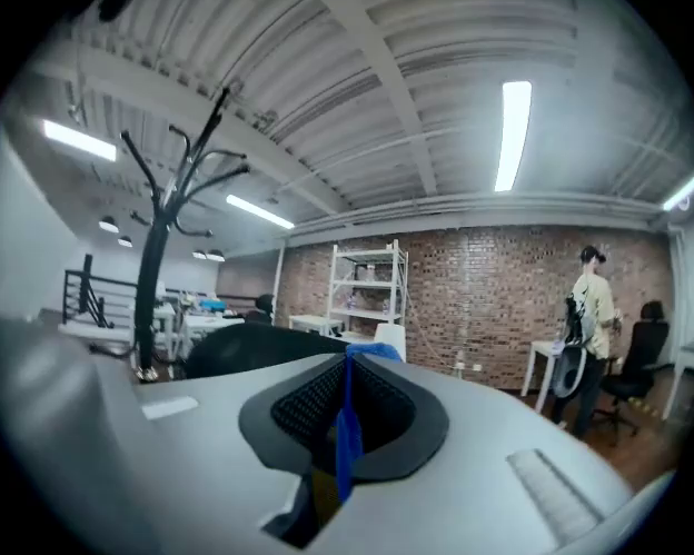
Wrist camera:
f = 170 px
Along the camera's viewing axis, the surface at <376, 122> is 131 cm out.
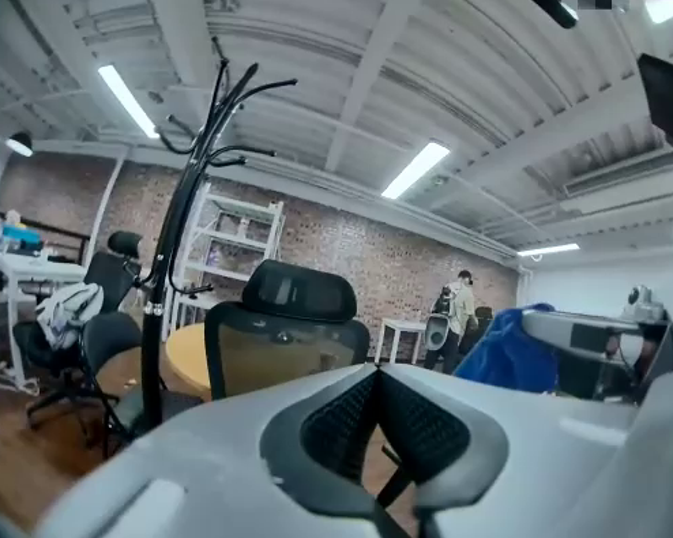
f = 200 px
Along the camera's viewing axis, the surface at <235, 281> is 285 cm out.
